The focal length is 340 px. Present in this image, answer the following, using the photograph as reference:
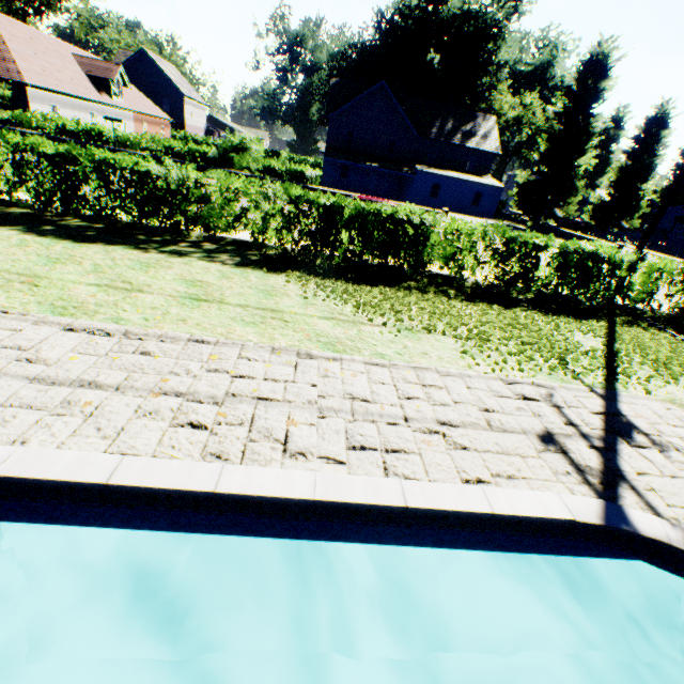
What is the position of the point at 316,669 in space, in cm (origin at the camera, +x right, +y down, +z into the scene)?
(-32, 414, 432)

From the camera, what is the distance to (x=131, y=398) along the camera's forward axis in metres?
3.68

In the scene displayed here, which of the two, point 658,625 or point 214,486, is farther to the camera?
point 658,625

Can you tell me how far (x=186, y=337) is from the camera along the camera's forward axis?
496 centimetres

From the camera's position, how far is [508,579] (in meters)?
3.82

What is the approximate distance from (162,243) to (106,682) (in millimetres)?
8259

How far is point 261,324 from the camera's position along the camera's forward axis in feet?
18.9

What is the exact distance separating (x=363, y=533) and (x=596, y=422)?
3901 millimetres

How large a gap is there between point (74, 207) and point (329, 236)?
6.44 m

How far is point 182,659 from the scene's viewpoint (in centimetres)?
418

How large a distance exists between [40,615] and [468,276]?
11.4 meters

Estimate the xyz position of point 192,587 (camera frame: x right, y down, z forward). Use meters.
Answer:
(-1.56, 2.56, 3.57)

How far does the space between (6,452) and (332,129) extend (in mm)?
44297

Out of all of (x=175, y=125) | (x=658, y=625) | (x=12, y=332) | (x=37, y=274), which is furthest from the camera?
(x=175, y=125)

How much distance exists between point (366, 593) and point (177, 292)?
5.54 metres

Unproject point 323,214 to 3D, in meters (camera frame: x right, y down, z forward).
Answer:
(-0.50, -3.38, 9.06)

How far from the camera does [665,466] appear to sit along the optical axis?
170 inches

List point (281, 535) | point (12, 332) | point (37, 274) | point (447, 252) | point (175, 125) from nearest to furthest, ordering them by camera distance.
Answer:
point (281, 535), point (12, 332), point (37, 274), point (447, 252), point (175, 125)

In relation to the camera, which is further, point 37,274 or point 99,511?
point 37,274

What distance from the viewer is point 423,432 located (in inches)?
159

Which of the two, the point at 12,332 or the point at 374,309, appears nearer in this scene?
the point at 12,332

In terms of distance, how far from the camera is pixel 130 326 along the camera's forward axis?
4941mm

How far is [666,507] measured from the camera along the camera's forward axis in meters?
3.69
